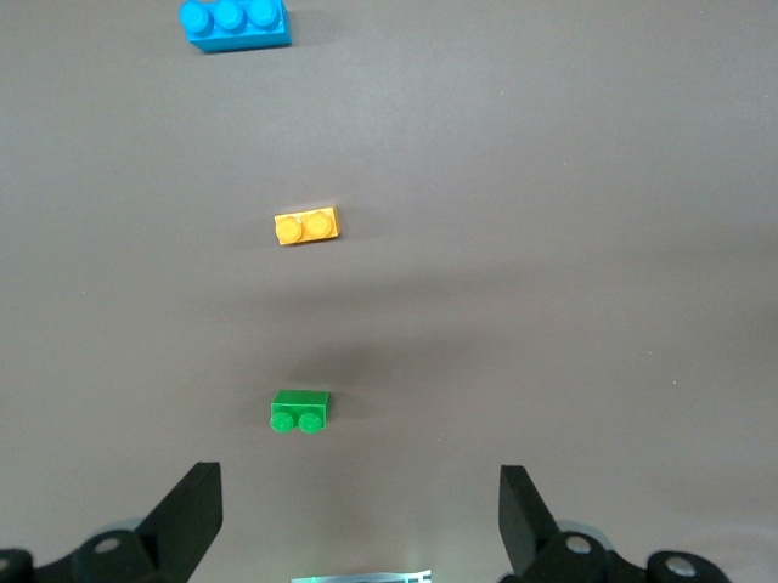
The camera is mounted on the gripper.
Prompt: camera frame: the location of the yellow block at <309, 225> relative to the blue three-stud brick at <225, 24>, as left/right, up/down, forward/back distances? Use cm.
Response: 6.9 centimetres right, then 17.8 centimetres down, then 5.4 centimetres forward

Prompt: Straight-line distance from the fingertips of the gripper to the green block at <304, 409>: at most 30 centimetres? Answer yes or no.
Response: no

